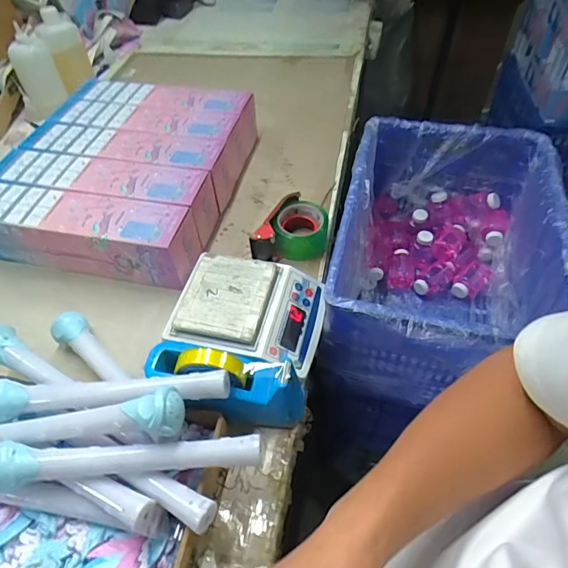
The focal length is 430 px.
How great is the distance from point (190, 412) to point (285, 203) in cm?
40.2

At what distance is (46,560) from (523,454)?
0.501 metres

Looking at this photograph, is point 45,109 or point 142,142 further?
point 45,109

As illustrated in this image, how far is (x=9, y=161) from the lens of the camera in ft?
2.702

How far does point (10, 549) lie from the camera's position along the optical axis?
0.489 metres

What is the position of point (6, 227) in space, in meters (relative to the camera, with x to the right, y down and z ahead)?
(-0.466, -0.094, 0.721)

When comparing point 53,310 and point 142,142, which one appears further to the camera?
point 142,142

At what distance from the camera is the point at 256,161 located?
0.964 meters

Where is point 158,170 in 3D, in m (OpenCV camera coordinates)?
(-0.228, -0.207, 0.780)

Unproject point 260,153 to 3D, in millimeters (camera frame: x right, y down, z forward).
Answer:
(-52, -298, 978)

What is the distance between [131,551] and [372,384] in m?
0.442

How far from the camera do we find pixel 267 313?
2.083 feet

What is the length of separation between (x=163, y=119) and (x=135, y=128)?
63mm

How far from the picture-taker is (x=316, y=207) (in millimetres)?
789

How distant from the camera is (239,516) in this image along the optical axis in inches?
20.70

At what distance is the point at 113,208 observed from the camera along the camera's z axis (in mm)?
717

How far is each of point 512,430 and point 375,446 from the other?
2.330 feet

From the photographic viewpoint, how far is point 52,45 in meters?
1.079

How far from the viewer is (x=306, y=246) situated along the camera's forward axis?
0.771 metres

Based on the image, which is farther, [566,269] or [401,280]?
[401,280]

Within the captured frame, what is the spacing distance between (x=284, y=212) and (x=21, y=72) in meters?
0.783

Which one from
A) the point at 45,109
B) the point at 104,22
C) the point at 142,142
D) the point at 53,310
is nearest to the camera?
the point at 53,310

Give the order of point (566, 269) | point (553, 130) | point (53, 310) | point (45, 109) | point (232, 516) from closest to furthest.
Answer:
point (232, 516) → point (566, 269) → point (53, 310) → point (45, 109) → point (553, 130)
